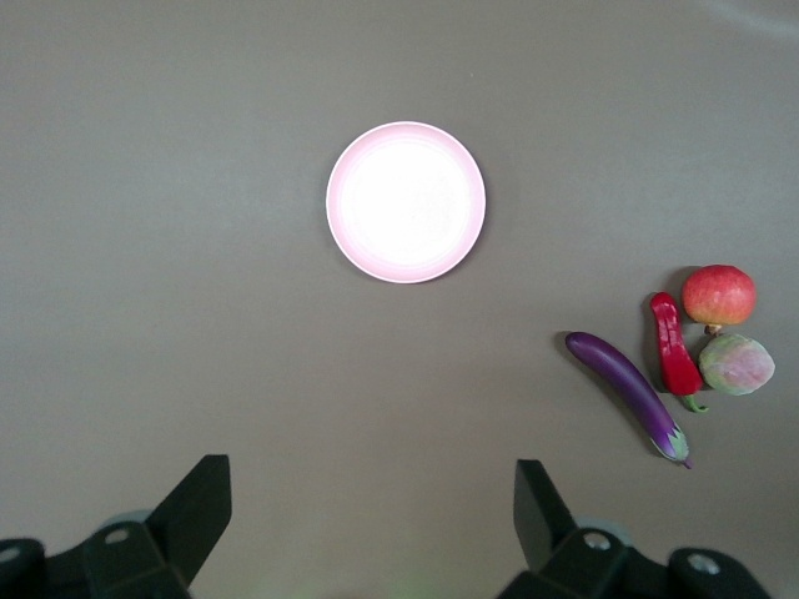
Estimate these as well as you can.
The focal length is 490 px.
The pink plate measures 19.7 centimeters across.
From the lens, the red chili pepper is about 60.9 centimeters away.
